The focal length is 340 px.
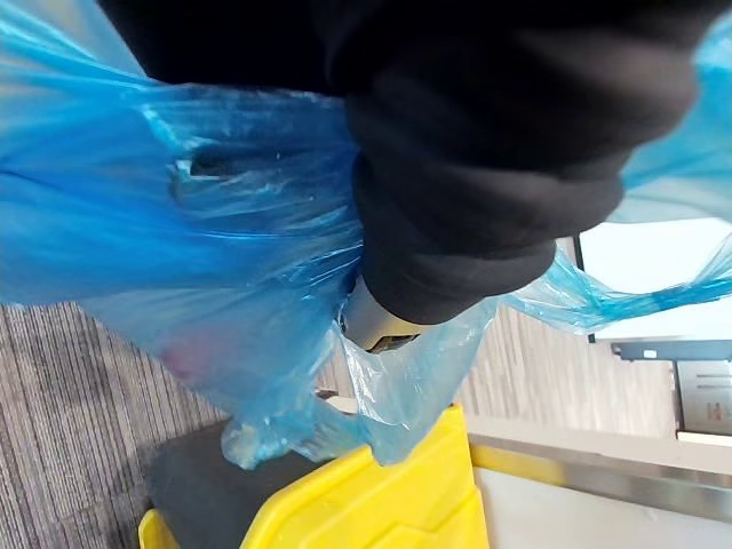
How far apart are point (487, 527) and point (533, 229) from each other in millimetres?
533

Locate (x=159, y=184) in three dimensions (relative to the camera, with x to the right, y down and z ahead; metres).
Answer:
(-0.069, -0.033, 0.112)

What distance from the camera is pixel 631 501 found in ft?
1.13

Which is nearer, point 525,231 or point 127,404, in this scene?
point 525,231

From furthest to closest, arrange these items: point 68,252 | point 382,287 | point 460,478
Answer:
point 460,478 > point 68,252 > point 382,287

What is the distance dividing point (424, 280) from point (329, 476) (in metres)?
0.30

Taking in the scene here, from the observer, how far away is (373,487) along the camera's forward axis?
337mm

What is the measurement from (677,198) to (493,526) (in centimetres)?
48.2

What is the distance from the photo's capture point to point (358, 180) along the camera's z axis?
81mm

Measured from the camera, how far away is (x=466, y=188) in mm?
63

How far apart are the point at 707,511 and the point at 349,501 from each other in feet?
1.07

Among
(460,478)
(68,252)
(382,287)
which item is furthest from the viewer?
(460,478)

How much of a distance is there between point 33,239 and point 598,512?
50.7 centimetres

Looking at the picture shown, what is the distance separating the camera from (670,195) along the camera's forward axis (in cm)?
13.4

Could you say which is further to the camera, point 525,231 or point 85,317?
point 85,317

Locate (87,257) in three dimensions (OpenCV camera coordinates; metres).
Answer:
(-0.105, -0.011, 0.126)

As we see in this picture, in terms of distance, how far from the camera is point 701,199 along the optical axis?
0.13 m

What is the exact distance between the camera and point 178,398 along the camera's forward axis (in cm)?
60.8

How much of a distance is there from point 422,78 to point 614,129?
31mm

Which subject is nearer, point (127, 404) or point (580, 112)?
point (580, 112)

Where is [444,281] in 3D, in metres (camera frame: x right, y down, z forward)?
(0.016, -0.001, 0.078)

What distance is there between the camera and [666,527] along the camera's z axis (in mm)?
326

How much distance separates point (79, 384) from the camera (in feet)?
1.70
